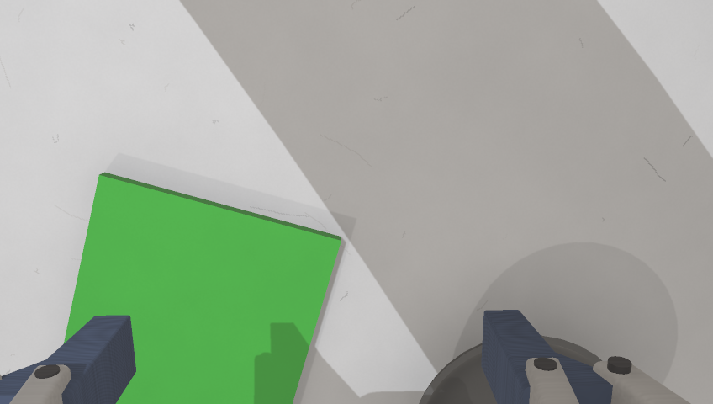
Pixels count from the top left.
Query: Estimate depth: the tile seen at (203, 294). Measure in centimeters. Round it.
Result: 26 cm
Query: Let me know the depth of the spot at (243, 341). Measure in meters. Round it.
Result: 0.27 m
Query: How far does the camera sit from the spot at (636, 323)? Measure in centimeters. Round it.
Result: 28 cm
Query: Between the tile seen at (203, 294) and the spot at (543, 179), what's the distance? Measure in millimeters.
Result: 154 mm
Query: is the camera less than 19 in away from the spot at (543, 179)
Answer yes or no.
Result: Yes
